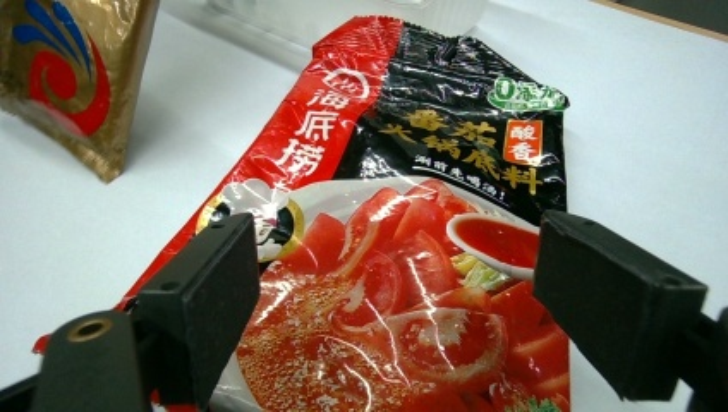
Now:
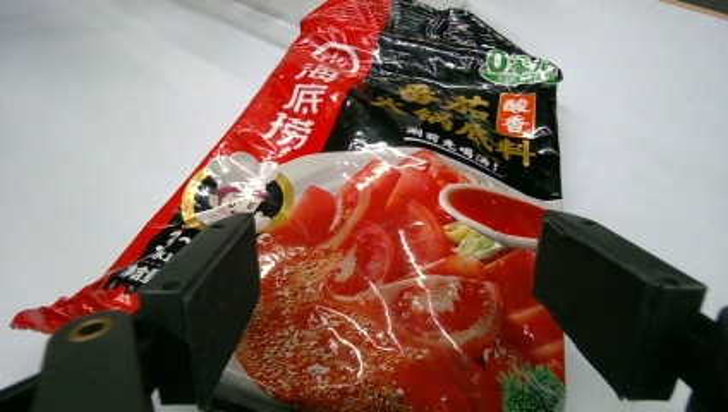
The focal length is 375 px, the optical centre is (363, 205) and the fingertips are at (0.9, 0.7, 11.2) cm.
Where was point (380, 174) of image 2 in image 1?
[389, 203]
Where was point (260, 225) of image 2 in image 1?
[271, 253]
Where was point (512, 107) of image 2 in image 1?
[519, 134]
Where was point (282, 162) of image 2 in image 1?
[293, 188]
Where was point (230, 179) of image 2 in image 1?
[243, 205]
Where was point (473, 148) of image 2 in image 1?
[480, 177]
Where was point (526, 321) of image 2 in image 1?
[531, 354]
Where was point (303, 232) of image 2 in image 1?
[312, 260]
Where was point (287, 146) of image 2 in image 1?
[298, 173]
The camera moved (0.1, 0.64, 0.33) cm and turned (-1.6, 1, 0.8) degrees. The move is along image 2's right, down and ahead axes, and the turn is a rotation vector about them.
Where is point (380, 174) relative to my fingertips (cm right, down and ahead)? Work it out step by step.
Match in image 1: (389, 203)
Lens distortion: small
Without the rotation = (389, 203) rotated by (1.6, -1, -0.8) degrees = (382, 192)
Parallax in y = 192 - 174 = 18 px
Pixels from centre = 192 - 205 = -13 px
Depth = (focal length × move down - pixels from centre × move ahead) / parallax = (375 × 0.64 - (-13) × 0.33) / 18 = (240 - (-4.29)) / 18 = 244.29 / 18 = 13.6 cm
Right of the camera = (x - centre x) × depth / focal length = (380 - 363) × 13.6 / 375 = 0.6 cm
Down from the camera = (y - centre y) × depth / focal length = (174 - 205) × 13.6 / 375 = -1.1 cm
From the fingertips = (right, down, depth) - fingertips = (0.6, -1.1, 13.6) - (0.9, 0.7, 11.2) = (-0.3, -1.8, 2.4) cm
Is that point where the fingertips would close? no
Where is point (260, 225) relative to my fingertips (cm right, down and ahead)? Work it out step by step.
Match in image 1: (271, 253)
Lens distortion: small
Without the rotation = (271, 253) rotated by (1.6, -1, -0.8) degrees = (265, 244)
Parallax in y = 244 - 225 = 19 px
Pixels from centre = 244 - 205 = 39 px
Depth = (focal length × move down - pixels from centre × move ahead) / parallax = (375 × 0.64 - 39 × 0.33) / 19 = (240 - 12.87) / 19 = 227.13 / 19 = 12.0 cm
Right of the camera = (x - centre x) × depth / focal length = (260 - 363) × 12.0 / 375 = -3.3 cm
Down from the camera = (y - centre y) × depth / focal length = (225 - 205) × 12.0 / 375 = 0.6 cm
From the fingertips = (right, down, depth) - fingertips = (-3.3, 0.6, 12.0) - (0.9, 0.7, 11.2) = (-4.2, -0.1, 0.8) cm
Is that point where the fingertips would close? maybe
